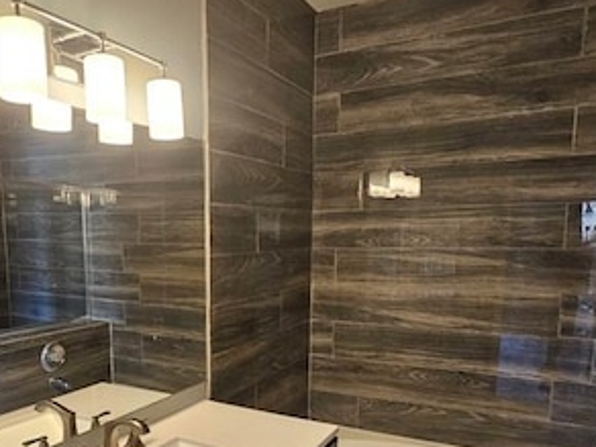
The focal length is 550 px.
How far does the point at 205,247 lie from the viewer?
201cm

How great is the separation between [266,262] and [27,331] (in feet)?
3.88

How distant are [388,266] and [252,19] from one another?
127cm

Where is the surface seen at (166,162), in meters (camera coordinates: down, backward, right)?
(-0.20, -1.93, -0.46)

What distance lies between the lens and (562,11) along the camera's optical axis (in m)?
2.55

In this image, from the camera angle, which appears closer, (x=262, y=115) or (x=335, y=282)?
(x=262, y=115)

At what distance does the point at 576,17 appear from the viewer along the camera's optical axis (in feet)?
8.29

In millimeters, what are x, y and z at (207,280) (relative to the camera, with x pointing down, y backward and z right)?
(222, -2009, -343)

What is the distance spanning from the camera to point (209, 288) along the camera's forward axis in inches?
79.5

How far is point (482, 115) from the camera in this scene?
265 cm

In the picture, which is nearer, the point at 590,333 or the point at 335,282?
the point at 590,333

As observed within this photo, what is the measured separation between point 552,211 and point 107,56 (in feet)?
6.28

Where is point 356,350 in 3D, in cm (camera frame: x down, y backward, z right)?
(67, -283, 29)

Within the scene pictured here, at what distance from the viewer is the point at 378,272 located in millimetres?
2800

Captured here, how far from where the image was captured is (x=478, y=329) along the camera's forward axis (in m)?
2.60

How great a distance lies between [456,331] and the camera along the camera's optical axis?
264 cm

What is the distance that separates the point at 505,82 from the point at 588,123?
382mm

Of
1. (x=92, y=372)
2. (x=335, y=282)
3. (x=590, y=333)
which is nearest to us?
(x=92, y=372)

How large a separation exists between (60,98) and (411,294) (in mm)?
1843

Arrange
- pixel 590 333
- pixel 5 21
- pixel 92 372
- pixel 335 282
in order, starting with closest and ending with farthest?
pixel 5 21 < pixel 92 372 < pixel 590 333 < pixel 335 282

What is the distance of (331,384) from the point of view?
9.42 ft

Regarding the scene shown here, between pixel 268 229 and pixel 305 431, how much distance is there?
1.00m

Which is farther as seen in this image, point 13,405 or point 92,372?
point 92,372
